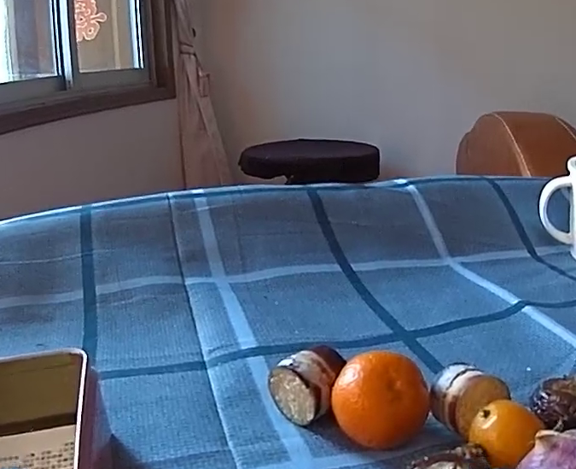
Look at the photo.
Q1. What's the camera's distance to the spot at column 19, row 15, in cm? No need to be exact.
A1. 151 cm.

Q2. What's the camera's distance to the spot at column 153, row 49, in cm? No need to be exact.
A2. 225 cm.

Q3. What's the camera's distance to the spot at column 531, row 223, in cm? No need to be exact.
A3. 51 cm.

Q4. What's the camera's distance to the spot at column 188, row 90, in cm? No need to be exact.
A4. 241 cm.

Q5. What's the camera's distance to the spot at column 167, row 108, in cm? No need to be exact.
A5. 237 cm.

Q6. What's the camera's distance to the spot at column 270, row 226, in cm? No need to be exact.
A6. 45 cm.

